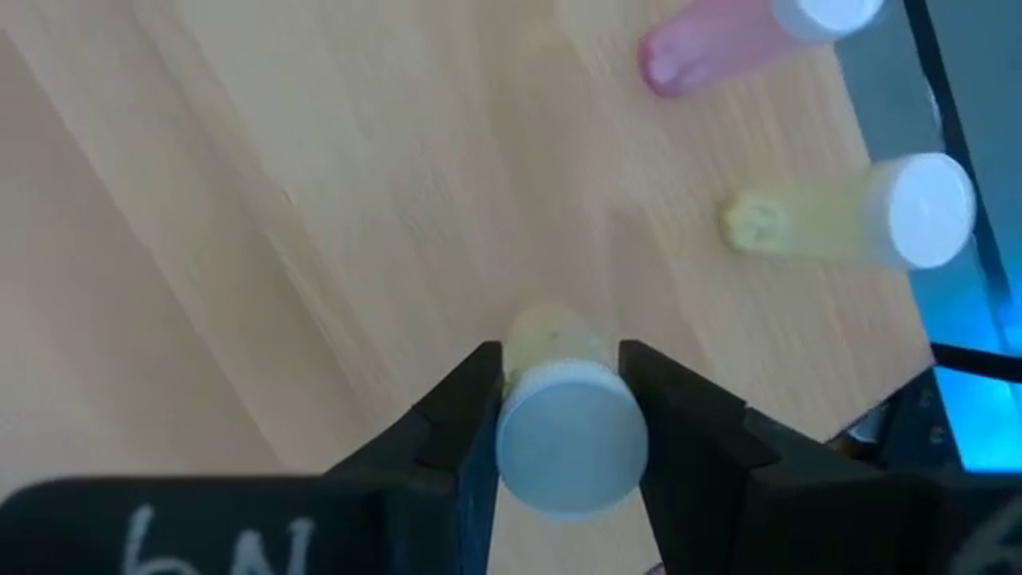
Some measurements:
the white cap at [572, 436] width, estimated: 25mm.
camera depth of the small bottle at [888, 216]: 113mm.
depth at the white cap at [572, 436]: 85mm.
